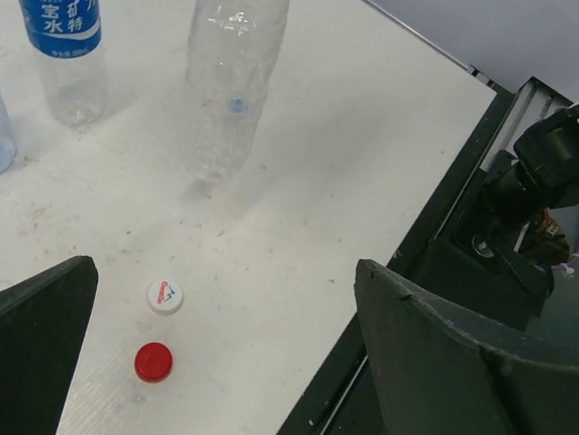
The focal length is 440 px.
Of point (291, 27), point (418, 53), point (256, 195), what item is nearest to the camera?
point (256, 195)

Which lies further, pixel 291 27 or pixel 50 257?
pixel 291 27

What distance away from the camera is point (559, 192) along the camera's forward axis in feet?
1.576

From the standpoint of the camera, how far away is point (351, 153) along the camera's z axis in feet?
1.846

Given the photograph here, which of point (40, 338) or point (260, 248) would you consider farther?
point (260, 248)

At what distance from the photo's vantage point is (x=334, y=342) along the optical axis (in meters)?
0.432

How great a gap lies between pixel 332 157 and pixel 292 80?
0.129 meters

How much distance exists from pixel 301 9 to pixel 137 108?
1.097ft

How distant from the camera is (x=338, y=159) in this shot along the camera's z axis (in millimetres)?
550

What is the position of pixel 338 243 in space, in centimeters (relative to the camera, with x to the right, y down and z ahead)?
(5.2, 2.8, 49.0)

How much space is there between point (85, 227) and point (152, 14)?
0.332 metres

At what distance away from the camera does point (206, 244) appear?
0.437m

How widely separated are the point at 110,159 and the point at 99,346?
197 millimetres

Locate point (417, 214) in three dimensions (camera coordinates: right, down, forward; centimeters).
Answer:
(15.3, -0.3, 54.9)

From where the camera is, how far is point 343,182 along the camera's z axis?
53.5cm

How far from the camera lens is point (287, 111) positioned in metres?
0.563

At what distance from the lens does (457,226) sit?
0.548 meters

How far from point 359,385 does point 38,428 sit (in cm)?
35.4

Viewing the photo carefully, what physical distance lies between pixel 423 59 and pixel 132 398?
64.0 cm

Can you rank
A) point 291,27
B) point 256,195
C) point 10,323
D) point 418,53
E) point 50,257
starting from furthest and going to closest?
point 418,53, point 291,27, point 256,195, point 50,257, point 10,323

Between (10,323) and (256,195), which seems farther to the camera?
(256,195)

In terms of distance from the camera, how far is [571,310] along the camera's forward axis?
1.795ft

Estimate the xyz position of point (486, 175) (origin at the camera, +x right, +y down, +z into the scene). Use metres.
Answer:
(0.256, -0.055, 0.604)
